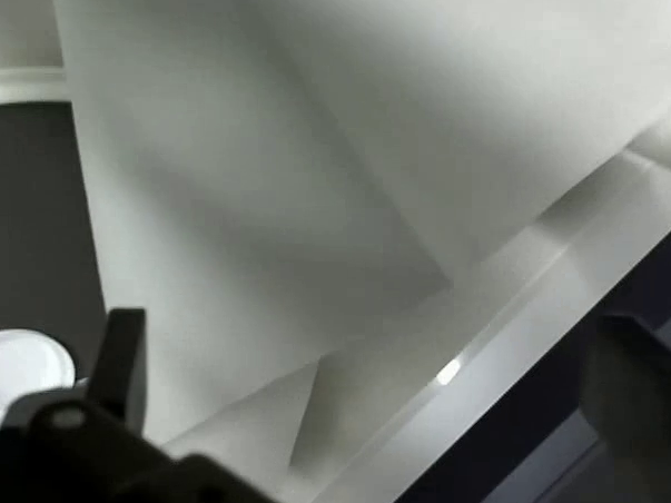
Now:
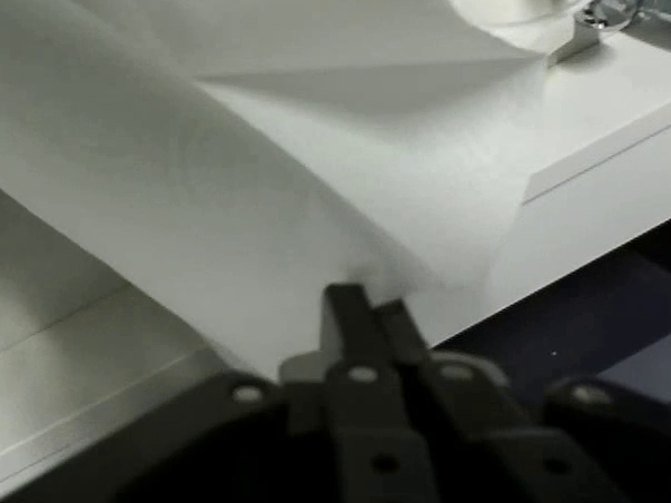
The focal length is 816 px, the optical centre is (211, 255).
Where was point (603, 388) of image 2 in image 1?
on the gripper
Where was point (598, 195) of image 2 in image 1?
out of view
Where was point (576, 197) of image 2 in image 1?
out of view
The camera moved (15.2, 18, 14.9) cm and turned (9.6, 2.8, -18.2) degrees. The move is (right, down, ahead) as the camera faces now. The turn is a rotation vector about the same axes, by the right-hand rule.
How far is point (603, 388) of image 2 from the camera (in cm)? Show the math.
In image 1: it moves with the camera, so can't triangulate
Estimated depth: about 12.0 cm
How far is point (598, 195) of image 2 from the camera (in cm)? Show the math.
In image 1: out of view, so can't triangulate
Estimated depth: about 56.6 cm
